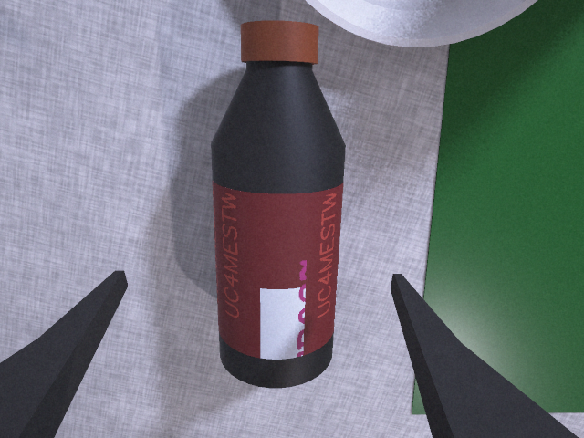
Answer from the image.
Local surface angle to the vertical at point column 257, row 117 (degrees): 57 deg
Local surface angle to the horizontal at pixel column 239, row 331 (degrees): 33 deg
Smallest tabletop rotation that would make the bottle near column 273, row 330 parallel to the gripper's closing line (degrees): 90 deg
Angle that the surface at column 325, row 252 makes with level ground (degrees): 46 deg
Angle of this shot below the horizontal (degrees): 72 deg
